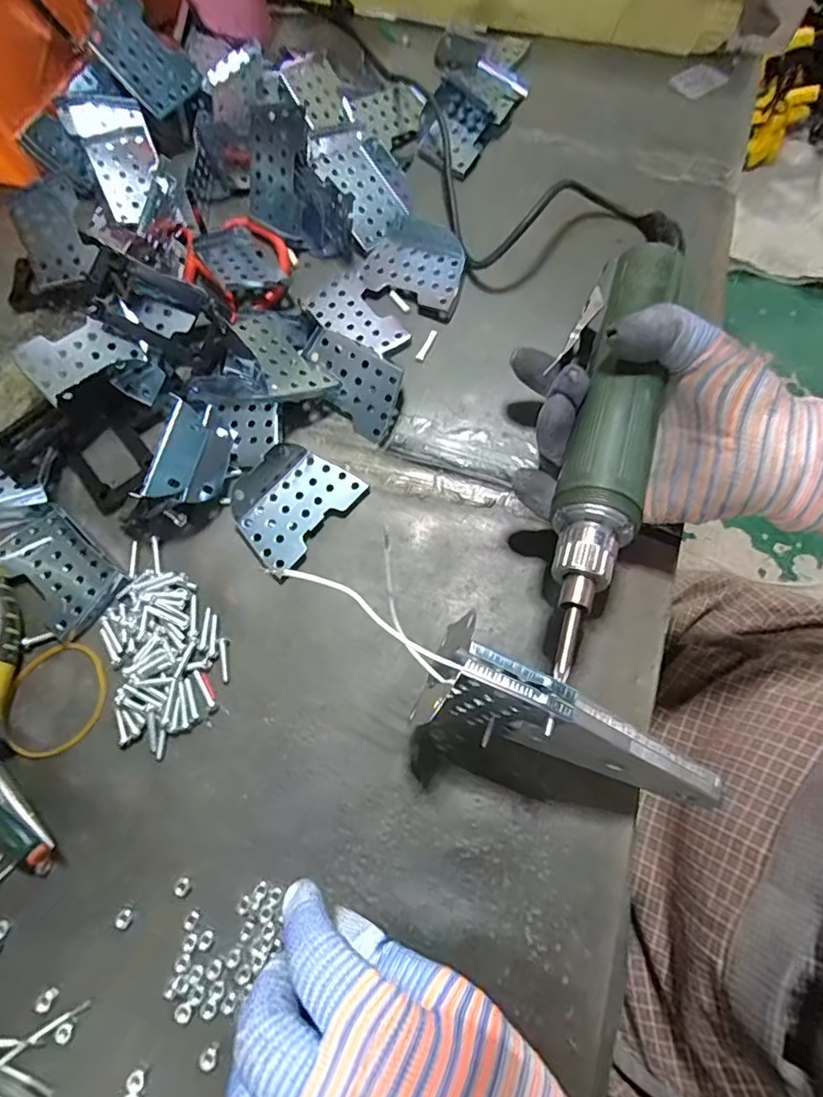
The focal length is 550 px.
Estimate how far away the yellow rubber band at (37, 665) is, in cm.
28.0
